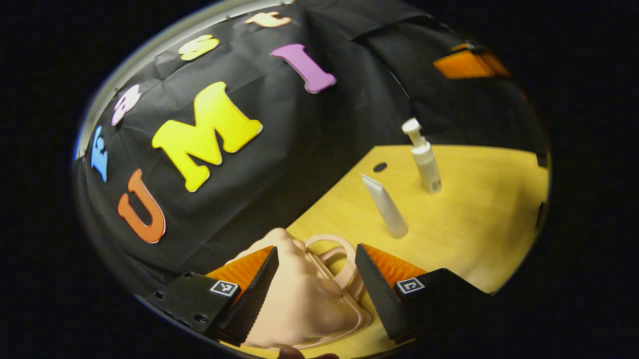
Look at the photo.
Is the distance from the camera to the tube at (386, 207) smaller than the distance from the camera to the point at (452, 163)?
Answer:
yes
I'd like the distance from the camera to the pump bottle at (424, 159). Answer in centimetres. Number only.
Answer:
22.8
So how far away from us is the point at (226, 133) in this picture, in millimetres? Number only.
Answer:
375
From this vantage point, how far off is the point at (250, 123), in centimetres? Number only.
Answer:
39.5
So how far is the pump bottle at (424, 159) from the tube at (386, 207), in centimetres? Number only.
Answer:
12.6
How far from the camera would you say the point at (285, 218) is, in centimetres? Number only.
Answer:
47.7
